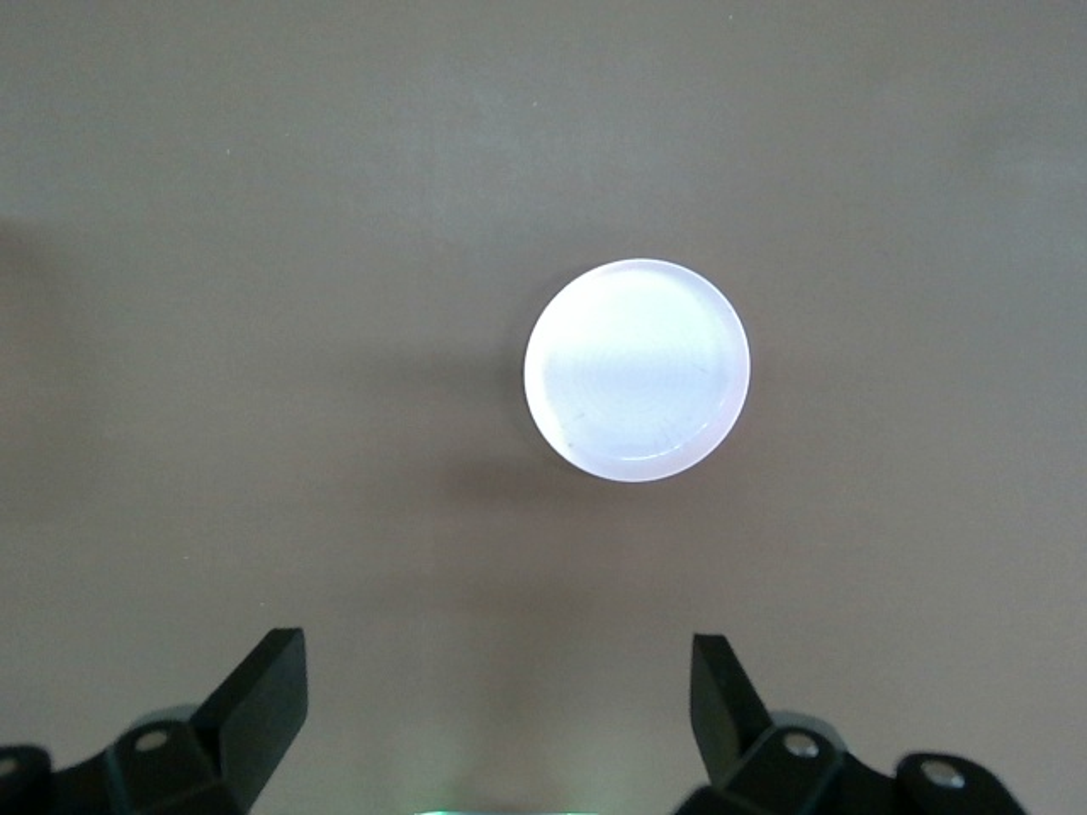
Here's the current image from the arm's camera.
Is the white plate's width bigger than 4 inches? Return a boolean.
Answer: True
